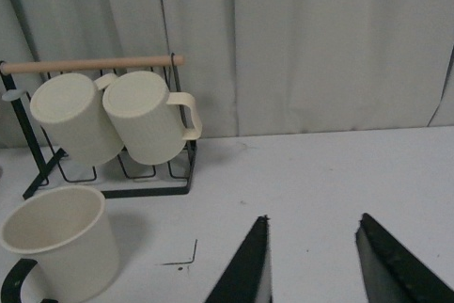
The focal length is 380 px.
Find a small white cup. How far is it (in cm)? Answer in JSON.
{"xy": [141, 107], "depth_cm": 41.9}
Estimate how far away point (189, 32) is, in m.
0.529
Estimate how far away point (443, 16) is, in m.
0.536
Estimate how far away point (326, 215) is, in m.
0.485
